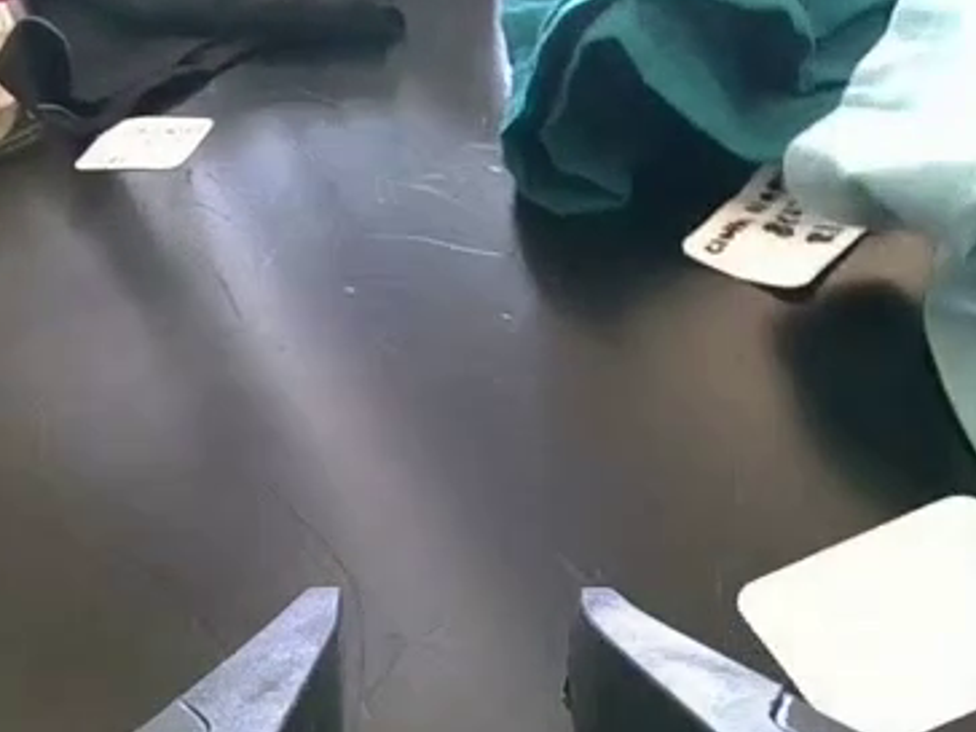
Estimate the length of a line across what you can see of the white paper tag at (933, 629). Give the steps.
Physical span ≈ 3.7 cm
Endpoints: (887, 523), (969, 712)
Apparent span = √((969 - 887)² + (712 - 523)²) = 206 px
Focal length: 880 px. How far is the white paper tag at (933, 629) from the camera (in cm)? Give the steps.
Distance from the camera = focal length × physical span / apparent span = 880 × 3.7 / 206 = 15.8 cm
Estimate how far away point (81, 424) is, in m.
0.238
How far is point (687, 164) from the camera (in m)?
0.246
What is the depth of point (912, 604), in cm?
15.2
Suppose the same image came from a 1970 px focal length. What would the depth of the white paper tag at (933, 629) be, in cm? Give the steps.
Distance from the camera = focal length × physical span / apparent span = 1970 × 3.7 / 206 = 35.4 cm
